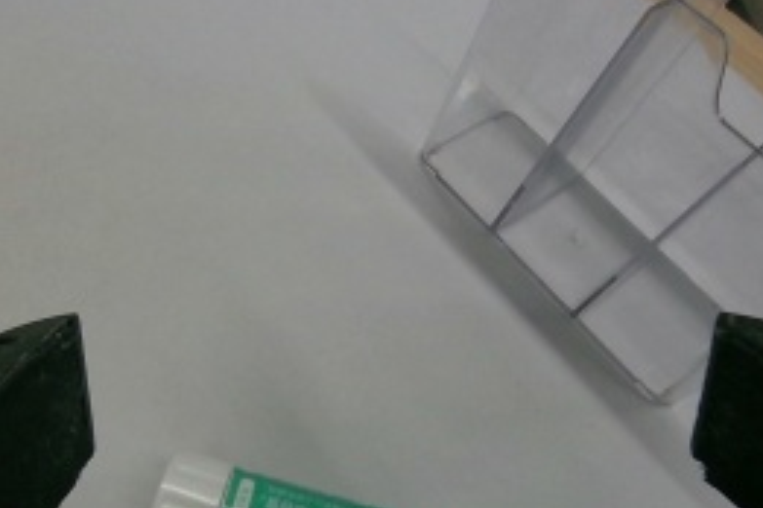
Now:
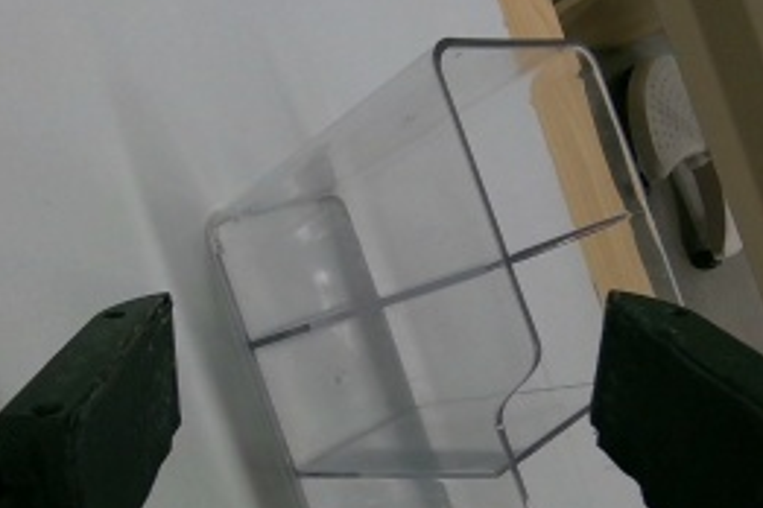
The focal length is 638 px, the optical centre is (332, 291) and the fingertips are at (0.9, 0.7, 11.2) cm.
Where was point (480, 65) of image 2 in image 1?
out of view
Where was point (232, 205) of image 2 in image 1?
[429, 140]
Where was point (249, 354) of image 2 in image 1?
[492, 241]
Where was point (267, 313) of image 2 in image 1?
[489, 203]
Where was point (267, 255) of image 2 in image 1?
[473, 166]
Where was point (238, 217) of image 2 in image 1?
[439, 147]
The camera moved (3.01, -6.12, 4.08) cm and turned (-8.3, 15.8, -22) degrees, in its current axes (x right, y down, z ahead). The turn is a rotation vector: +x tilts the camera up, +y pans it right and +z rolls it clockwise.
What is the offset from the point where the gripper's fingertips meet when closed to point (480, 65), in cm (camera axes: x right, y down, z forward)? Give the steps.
Same point in image 1: out of view, so can't triangulate
Estimated depth: about 14.4 cm
Right of the camera = (x - centre x) * depth / focal length = (480 - 332) * 14.4 / 638 = 3.3 cm
Down from the camera = (y - centre y) * depth / focal length = (65 - 291) * 14.4 / 638 = -5.1 cm
Offset = (right, down, depth) - fingertips = (3.3, -5.1, 14.4) - (0.9, 0.7, 11.2) = (2.4, -5.8, 3.2) cm
Between the fingers? no
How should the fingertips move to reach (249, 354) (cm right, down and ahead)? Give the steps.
Same point in image 1: (492, 241)
Lens distortion: small
With the camera's turn undone = (492, 241) rotated by (8.3, -15.8, 22) degrees = (342, 181)
Parallax in y = 181 - 354 = -173 px
Pixels from centre = 181 - 291 = -110 px
Depth = (focal length * move down - pixels from centre * move ahead) / parallax = (638 * (-6.12) - (-110) * 4.08) / (-173) = (-3904.56 - (-448.8)) / (-173) = -3455.76 / (-173) = 20.0 cm
Right of the camera = (x - centre x) * depth / focal length = (249 - 332) * 20.0 / 638 = -2.6 cm
Down from the camera = (y - centre y) * depth / focal length = (354 - 291) * 20.0 / 638 = 2.0 cm
Offset = (right, down, depth) - fingertips = (-2.6, 2.0, 20.0) - (0.9, 0.7, 11.2) = (-3.5, 1.3, 8.8) cm
Between the fingers? no
